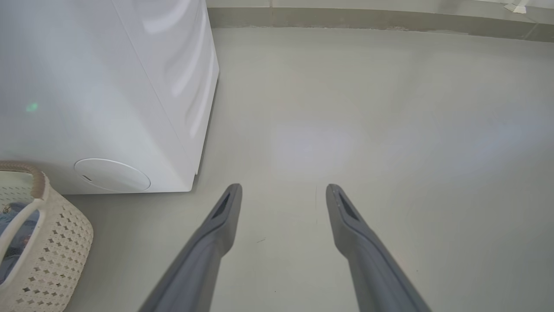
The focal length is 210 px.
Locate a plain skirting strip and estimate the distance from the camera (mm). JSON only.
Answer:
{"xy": [346, 17], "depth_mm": 810}

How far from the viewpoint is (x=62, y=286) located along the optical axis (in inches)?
10.68

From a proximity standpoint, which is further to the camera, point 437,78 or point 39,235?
point 437,78

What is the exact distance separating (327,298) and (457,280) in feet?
0.658

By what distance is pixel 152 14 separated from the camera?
0.237m

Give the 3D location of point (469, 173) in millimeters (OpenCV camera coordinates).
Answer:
(395, 36, 423)

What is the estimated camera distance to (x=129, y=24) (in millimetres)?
197

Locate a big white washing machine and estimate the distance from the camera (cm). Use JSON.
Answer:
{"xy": [108, 87], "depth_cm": 19.8}

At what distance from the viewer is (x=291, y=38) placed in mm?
779

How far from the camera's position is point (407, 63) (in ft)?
2.238

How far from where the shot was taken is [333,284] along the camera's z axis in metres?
0.308

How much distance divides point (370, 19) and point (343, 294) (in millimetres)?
923

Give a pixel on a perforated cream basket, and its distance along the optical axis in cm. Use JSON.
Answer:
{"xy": [56, 242], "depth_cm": 26.1}

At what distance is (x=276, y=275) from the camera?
31.4 cm

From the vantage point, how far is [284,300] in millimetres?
296

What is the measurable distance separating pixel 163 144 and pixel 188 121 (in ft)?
0.277

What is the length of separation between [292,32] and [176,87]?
660mm

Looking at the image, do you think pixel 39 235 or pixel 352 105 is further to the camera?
pixel 352 105

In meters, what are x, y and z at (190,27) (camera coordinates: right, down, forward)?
(-0.144, -0.219, 0.364)

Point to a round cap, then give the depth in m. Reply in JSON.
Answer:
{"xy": [111, 174], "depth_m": 0.320}

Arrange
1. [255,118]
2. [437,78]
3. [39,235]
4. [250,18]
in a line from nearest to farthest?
[39,235] < [255,118] < [437,78] < [250,18]
